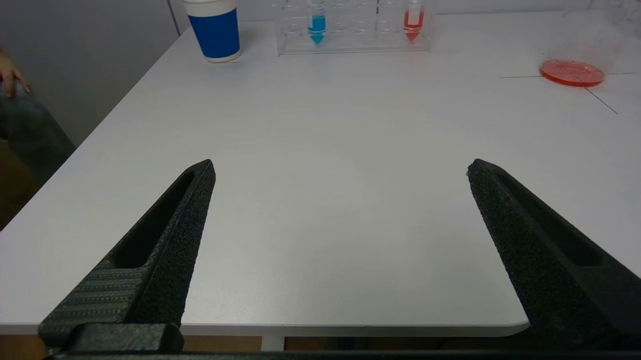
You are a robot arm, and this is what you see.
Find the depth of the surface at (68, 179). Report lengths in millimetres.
I'd say 316 mm.
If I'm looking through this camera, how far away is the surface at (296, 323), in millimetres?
Depth: 203 mm.
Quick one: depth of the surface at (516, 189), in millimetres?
About 99 mm from the camera.
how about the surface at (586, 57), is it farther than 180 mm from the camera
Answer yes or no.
Yes.
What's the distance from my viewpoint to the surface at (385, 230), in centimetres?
I'd estimate 25.2 cm.
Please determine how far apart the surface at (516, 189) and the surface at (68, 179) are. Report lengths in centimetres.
My estimate is 37.5 cm.
